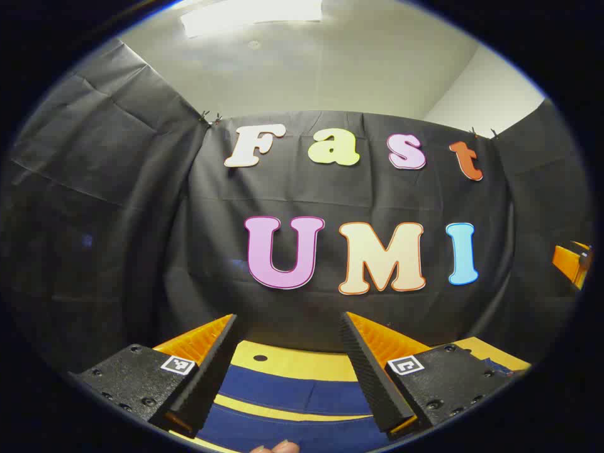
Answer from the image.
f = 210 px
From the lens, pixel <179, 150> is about 805mm away.
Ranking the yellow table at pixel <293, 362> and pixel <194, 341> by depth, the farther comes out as the yellow table at pixel <293, 362>.
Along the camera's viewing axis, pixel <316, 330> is 704mm out.
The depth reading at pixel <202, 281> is 780mm.
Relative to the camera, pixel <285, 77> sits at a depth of 1372mm.
